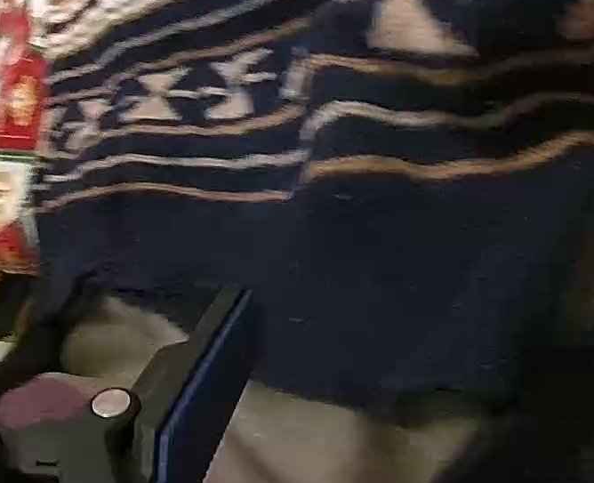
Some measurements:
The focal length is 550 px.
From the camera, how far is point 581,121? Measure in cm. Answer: 14 cm, roughly.
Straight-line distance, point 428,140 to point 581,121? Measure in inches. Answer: Roughly 2 in.
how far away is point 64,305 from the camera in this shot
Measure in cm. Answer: The camera is 31 cm from point 64,305.
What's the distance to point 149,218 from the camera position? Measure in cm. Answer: 28 cm.
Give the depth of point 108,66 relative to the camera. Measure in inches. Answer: 14 in.
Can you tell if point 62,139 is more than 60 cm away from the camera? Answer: No.
